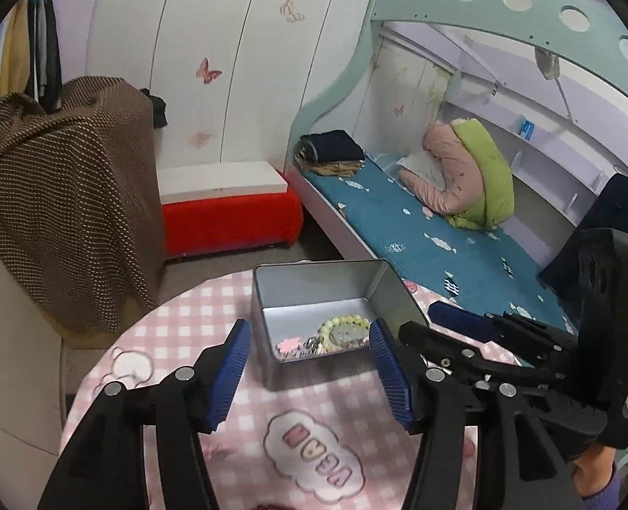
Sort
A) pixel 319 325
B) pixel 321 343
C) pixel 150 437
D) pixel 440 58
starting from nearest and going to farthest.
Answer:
1. pixel 150 437
2. pixel 321 343
3. pixel 319 325
4. pixel 440 58

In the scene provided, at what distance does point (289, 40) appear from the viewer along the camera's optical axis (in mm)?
985

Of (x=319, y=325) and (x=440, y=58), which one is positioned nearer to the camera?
(x=319, y=325)

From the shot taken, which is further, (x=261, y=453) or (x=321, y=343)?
(x=321, y=343)

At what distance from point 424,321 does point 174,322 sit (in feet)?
0.81

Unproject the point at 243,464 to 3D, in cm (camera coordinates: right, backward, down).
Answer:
(-5.5, -15.1, 16.5)

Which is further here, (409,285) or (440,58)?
(440,58)

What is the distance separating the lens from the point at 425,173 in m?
1.37

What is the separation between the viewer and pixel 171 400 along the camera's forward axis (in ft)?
0.20

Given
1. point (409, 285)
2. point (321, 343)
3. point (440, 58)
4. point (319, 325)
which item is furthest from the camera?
point (440, 58)

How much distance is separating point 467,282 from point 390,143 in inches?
48.79

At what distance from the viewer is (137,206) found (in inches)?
24.61

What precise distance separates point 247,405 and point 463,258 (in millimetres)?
1124

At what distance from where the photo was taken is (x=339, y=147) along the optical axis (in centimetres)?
129.6

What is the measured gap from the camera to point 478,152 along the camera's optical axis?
115.4 centimetres

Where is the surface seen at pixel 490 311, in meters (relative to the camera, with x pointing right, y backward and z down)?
(0.666, -0.800, 0.209)

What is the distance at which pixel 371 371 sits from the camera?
0.800 ft

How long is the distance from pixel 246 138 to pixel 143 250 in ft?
2.98

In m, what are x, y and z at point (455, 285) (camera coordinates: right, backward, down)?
(0.529, -0.872, 0.111)

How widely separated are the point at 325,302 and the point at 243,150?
1275 millimetres

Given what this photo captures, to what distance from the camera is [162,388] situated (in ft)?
0.21

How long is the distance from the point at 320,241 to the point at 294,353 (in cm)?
137.9

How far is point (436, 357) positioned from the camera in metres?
0.13
